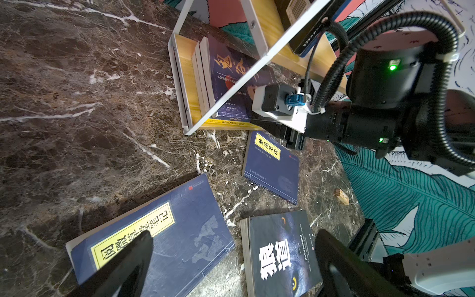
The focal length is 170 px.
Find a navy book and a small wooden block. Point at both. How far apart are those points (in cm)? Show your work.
Navy book: at (271, 165), depth: about 42.5 cm
Small wooden block: at (340, 194), depth: about 59.3 cm
Gap in the image plane: about 31.0 cm
Depth gap = 59.3 - 42.5 = 16.8 cm
Straight-line distance = sqrt(gap in the image plane^2 + depth gap^2) = sqrt(31.0^2 + 16.8^2) = 35.3 cm
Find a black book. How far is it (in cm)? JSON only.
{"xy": [282, 271], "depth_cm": 32.6}
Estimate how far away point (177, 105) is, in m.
0.330
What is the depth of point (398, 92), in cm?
17.1
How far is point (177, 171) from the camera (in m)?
0.287
